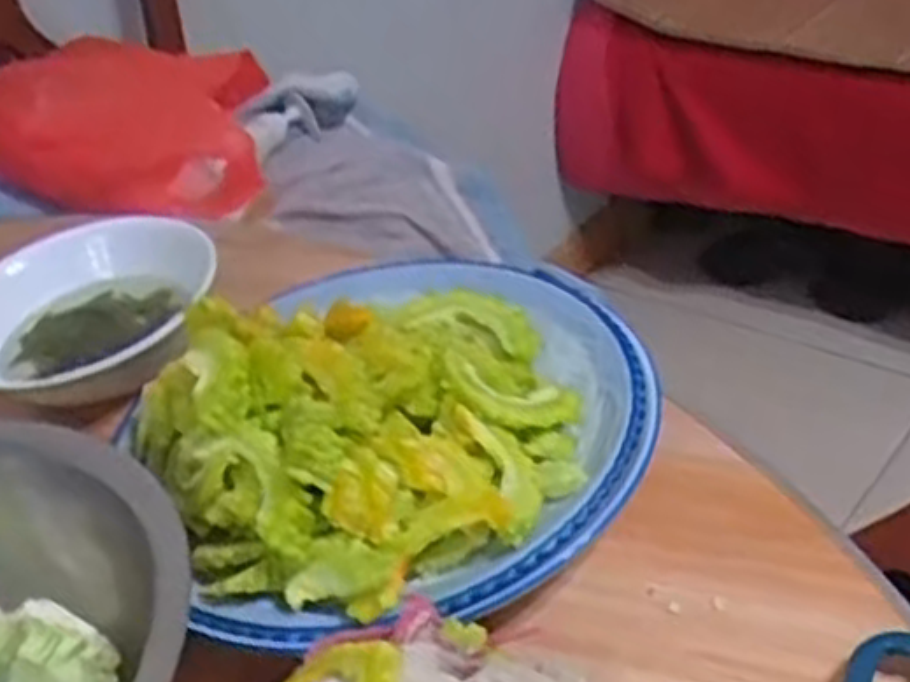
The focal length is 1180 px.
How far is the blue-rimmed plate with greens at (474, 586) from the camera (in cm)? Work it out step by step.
Endpoints: (190, 627), (645, 350)
Real span ≈ 23.6 cm
Span in pixels = √((645 − 190)² + (627 − 350)²) = 533 px
Depth = focal length × real span ÷ span in pixels = 1180 × 23.6 ÷ 533 = 52.2 cm
